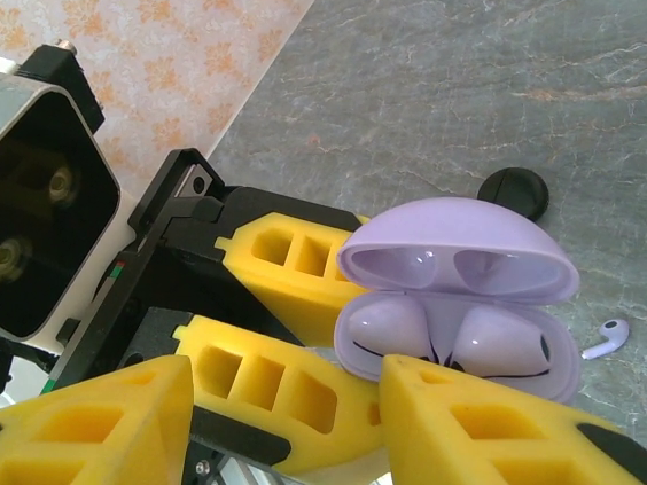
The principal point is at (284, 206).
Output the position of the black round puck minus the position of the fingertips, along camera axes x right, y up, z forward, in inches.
(6.8, 1.9, 9.4)
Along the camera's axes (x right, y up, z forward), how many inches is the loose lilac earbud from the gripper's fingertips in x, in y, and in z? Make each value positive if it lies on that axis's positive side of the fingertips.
(7.7, -1.8, 7.0)
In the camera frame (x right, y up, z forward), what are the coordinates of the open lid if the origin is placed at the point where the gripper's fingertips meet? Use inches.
(1.3, 1.0, -0.3)
